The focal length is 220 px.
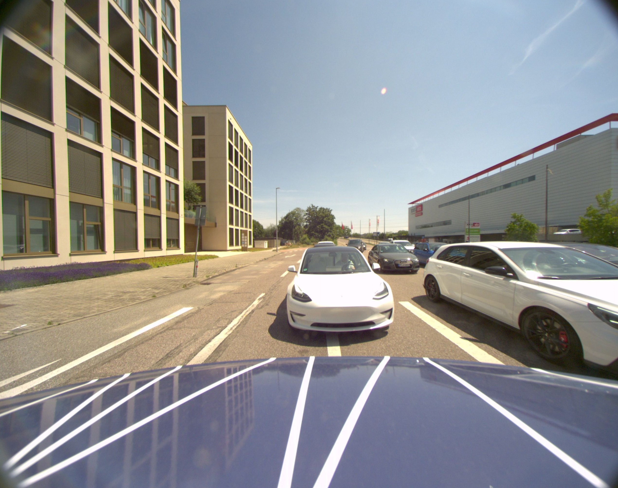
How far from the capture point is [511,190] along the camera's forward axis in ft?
249

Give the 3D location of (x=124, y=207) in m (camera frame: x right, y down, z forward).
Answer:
(-13.54, -2.72, 16.56)

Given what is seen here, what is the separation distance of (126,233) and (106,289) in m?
10.3

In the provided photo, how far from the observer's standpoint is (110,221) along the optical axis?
1525 cm

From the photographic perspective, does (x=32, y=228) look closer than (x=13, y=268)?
No

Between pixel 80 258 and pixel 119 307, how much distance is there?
34.5ft

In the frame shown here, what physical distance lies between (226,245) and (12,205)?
24.7 metres

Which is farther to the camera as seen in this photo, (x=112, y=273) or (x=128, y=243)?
(x=128, y=243)

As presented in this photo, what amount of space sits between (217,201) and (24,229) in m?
23.8

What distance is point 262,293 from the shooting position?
7.61 meters

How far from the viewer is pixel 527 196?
69899 mm

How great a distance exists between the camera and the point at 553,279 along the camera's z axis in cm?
370

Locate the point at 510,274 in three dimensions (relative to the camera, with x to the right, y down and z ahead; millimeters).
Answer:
(3007, 456, 3253)

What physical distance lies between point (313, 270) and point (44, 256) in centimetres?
1517

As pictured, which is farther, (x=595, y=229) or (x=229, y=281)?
(x=595, y=229)

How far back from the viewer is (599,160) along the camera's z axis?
51428mm

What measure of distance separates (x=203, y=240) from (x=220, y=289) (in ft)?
98.5

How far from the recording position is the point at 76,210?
13690mm

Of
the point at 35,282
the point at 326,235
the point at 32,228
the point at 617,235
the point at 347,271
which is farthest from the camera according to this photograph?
the point at 326,235

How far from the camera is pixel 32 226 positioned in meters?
11.7

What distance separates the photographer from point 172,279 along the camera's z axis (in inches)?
433

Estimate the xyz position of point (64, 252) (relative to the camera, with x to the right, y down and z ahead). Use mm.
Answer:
(-13570, 506, 12501)

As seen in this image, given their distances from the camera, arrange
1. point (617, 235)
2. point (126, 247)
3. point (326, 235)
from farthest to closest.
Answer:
point (326, 235) → point (617, 235) → point (126, 247)
